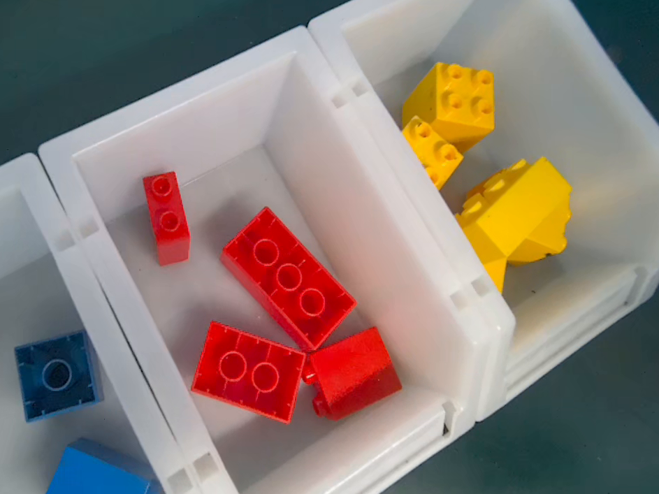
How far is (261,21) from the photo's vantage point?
28.1cm

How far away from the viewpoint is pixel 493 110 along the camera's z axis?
262mm

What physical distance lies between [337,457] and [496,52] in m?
0.21

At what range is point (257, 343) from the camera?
0.22 m

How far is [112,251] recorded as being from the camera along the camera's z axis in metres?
0.16

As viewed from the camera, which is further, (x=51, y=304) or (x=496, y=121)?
(x=496, y=121)

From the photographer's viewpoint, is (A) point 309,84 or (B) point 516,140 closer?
(A) point 309,84

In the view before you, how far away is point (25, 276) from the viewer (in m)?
0.21

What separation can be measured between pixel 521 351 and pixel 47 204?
0.699 ft

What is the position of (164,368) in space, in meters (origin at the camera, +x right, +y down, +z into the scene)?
(-0.057, 0.039, 0.155)

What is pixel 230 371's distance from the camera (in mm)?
215

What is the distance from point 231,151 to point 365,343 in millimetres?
116

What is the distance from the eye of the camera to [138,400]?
15.1cm

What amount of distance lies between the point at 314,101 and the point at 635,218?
0.543ft

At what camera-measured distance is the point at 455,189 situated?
29.2 cm

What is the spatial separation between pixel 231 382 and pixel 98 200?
10.0 centimetres

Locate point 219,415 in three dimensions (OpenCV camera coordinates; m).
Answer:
(-0.056, 0.078, 0.229)

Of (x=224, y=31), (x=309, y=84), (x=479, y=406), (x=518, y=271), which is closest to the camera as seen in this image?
(x=309, y=84)

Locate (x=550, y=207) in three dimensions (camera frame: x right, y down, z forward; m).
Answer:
(0.092, -0.016, 0.229)

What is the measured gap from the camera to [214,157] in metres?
0.24

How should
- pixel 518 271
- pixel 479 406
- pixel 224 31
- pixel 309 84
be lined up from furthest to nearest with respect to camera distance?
pixel 518 271 → pixel 224 31 → pixel 479 406 → pixel 309 84

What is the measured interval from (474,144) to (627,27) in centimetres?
16.4

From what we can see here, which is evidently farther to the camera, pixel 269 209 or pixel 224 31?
pixel 224 31
